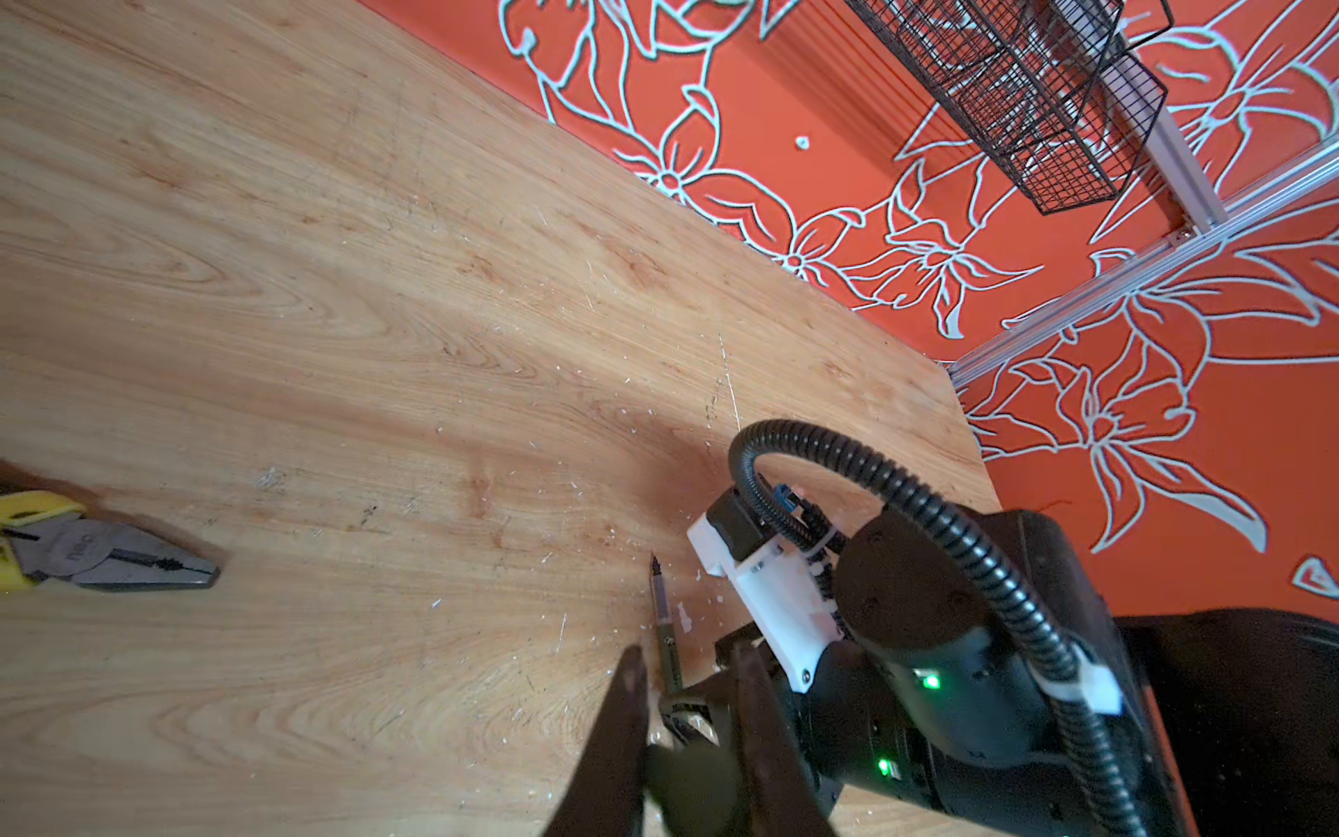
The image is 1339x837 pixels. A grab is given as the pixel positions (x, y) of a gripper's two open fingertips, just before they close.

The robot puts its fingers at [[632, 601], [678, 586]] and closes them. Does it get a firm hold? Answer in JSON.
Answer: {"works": true}

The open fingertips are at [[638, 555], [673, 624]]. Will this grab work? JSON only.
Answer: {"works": false, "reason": "slips"}

